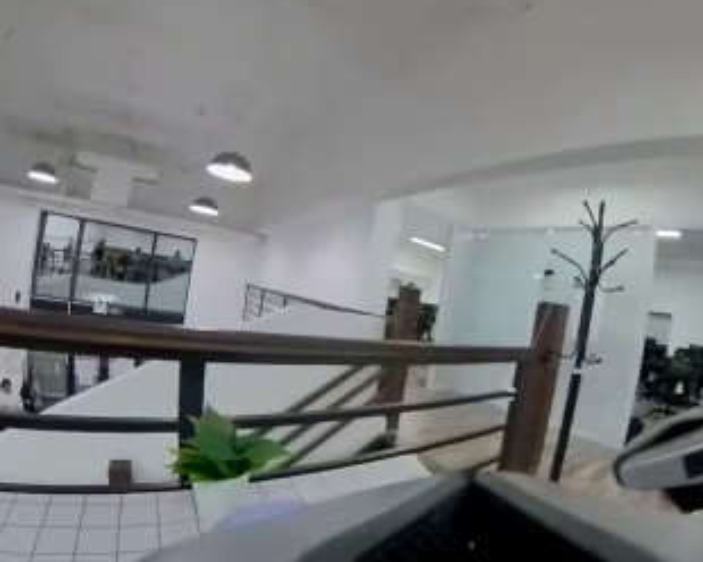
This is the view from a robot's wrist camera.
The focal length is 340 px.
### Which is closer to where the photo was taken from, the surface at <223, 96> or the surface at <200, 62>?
The surface at <200, 62> sits closer.

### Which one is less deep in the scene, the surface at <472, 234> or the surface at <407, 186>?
The surface at <407, 186>.

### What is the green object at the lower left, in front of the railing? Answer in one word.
Plant

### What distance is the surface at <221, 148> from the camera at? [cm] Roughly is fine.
About 567 centimeters from the camera.

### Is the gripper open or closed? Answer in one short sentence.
It's not clear from this photo whether the gripper is open or closed.

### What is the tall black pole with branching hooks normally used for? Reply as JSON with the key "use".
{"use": "hanging coats and hats"}

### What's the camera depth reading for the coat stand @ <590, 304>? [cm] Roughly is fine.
Estimated at 118 centimeters.

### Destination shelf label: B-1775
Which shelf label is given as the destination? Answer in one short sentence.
The destination shelf label is B-1775.

